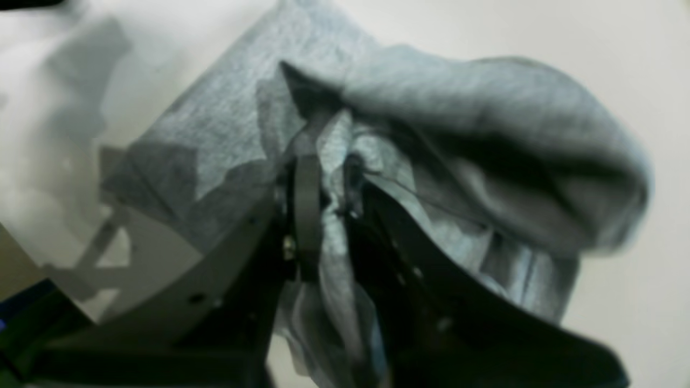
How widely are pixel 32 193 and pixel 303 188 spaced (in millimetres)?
187

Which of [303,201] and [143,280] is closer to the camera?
[303,201]

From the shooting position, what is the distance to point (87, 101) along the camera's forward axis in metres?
0.171

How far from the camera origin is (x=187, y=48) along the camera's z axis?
178 millimetres

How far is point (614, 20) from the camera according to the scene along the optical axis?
23.8 centimetres

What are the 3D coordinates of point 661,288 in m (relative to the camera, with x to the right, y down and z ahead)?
(0.284, 0.085, 0.261)

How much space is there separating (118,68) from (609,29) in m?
0.360

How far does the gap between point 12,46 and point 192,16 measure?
0.317 ft

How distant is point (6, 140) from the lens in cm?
16.4

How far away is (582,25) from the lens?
0.760 ft

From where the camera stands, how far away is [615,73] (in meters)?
0.240

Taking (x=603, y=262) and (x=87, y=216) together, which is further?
(x=603, y=262)

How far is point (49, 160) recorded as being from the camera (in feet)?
0.557

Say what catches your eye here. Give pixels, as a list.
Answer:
- T-shirt (485, 107)

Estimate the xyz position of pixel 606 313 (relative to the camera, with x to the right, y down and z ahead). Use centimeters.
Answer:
(22.9, 10.4, 25.6)

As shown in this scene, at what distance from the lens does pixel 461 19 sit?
20.8 centimetres

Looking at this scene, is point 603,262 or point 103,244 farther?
point 603,262

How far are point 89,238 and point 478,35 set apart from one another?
0.947 feet
